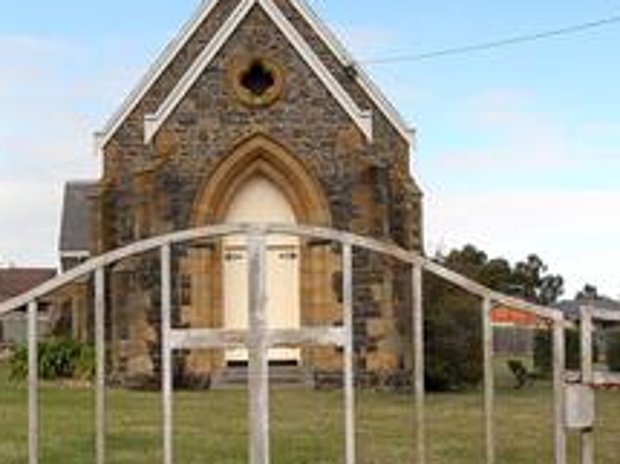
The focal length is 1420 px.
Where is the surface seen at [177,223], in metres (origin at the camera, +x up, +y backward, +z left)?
(0.15, -25.03, 2.35)

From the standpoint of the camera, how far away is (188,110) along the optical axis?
2543cm

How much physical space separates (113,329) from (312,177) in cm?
447

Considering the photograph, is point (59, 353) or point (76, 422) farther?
point (59, 353)

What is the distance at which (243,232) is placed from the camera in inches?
210

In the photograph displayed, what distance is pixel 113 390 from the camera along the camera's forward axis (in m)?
21.4

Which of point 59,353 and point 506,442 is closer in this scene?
point 506,442

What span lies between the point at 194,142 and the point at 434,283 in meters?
5.21

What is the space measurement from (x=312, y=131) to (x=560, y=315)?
20.3 m

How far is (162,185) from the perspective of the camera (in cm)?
2505

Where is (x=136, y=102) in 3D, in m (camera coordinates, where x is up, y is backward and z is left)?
(2.40, -26.45, 3.22)

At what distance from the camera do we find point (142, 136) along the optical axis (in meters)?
26.0

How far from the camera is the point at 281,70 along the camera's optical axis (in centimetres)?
2551

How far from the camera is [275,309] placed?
74.5 feet

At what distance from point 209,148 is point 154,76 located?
2.27 meters

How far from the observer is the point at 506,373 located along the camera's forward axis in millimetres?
32645

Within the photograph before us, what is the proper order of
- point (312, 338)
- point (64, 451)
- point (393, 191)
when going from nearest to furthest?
point (312, 338) → point (64, 451) → point (393, 191)

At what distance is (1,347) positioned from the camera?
37.2 metres

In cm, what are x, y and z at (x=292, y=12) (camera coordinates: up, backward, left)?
(410, -2689, 33)

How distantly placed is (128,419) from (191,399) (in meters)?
1.64

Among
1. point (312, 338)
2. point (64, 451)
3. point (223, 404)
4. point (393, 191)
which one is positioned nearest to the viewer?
point (312, 338)

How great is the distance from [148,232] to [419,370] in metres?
20.0

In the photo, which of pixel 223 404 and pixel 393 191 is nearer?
pixel 223 404
